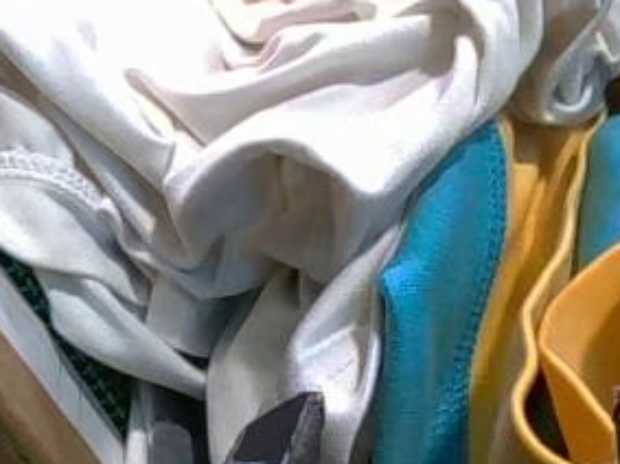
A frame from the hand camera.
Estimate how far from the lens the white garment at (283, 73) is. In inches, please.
7.0 inches.
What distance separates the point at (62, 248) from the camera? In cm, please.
18.0 centimeters.
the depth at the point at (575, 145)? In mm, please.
175 millimeters.
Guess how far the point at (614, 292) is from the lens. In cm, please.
13.7 centimeters.
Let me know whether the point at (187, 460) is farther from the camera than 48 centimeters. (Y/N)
N.
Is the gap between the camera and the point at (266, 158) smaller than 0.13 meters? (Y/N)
N.
